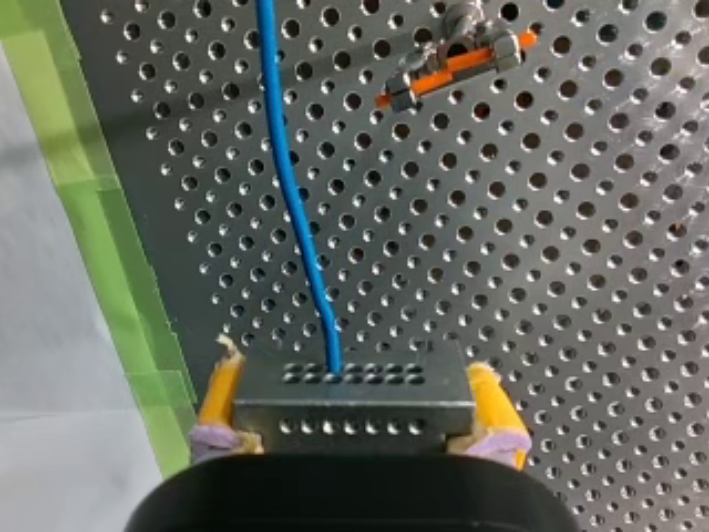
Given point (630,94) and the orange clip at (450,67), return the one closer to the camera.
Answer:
The orange clip at (450,67).
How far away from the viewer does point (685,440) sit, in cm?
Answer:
It's 37.8 cm away.
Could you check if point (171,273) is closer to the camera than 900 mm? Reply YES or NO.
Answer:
YES.
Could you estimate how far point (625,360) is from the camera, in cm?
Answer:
Around 37.0 cm.
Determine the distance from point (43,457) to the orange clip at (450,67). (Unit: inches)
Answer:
Around 17.5 in, point to point.
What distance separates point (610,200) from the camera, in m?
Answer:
The camera is 0.333 m from point (610,200).
